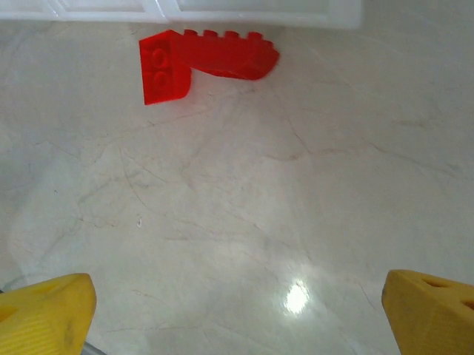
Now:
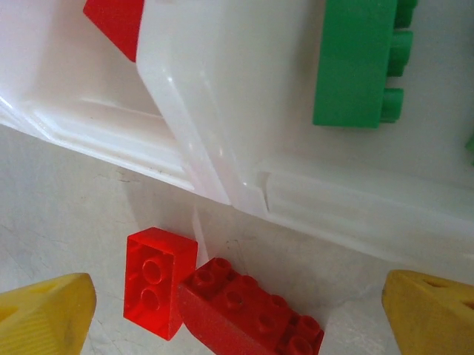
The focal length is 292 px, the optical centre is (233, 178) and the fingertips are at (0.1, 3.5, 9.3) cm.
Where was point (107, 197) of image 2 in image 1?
[124, 52]
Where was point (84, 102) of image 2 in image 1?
out of view
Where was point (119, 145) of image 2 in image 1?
out of view
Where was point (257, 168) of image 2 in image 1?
out of view
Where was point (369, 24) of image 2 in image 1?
out of view
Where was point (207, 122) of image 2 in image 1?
out of view
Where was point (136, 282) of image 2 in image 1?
[150, 74]
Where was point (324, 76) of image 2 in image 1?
out of view
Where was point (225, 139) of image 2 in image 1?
out of view
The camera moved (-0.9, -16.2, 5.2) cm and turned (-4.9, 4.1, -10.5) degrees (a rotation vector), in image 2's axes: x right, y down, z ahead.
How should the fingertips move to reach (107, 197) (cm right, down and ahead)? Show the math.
In image 1: (124, 52)
Lens distortion: small
Corrected for the turn = (124, 52) rotated by (4.9, -4.1, 10.5) degrees = (123, -4)
Disparity in y = -4 - 197 = -201 px
Pixels from centre = -4 - 178 = -182 px
Depth = (focal length × move down - pixels from centre × move ahead) / disparity = (292 × (-16.2) - (-182) × 5.2) / (-201) = (-4730.4 - (-946.4)) / (-201) = -3784 / (-201) = 18.8 cm
Right of the camera = (x - centre x) × depth / focal length = (107 - 233) × 18.8 / 292 = -8.1 cm
Down from the camera = (y - centre y) × depth / focal length = (197 - 178) × 18.8 / 292 = 1.2 cm
Offset = (right, down, depth) - fingertips = (-8.1, 1.2, 18.8) - (0.1, 3.5, 9.3) = (-8.2, -2.3, 9.5) cm
If I closed now, would that point be between the fingertips? no
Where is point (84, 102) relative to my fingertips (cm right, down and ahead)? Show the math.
In image 1: out of view, so can't triangulate
Depth by eye ≈ 16.8 cm
Right of the camera = (x - centre x) × depth / focal length = (84 - 233) × 16.8 / 292 = -8.6 cm
Down from the camera = (y - centre y) × depth / focal length = (102 - 178) × 16.8 / 292 = -4.4 cm
Offset = (right, down, depth) - fingertips = (-8.6, -4.4, 16.8) - (0.1, 3.5, 9.3) = (-8.7, -7.9, 7.5) cm
If I closed now, would that point be between the fingertips? no
